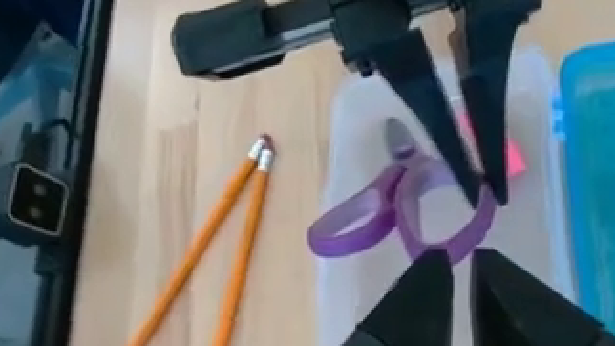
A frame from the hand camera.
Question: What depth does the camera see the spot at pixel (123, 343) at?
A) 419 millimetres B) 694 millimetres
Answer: A)

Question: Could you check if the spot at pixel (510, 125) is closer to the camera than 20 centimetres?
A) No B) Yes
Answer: A)

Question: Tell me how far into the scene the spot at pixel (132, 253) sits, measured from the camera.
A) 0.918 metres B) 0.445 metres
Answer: B)

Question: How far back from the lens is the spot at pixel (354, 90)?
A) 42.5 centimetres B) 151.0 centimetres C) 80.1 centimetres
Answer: A)

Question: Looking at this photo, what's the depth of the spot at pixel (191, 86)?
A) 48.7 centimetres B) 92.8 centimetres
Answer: A)

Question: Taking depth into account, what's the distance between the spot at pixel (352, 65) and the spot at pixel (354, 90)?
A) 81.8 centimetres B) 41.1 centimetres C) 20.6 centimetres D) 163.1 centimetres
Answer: C)

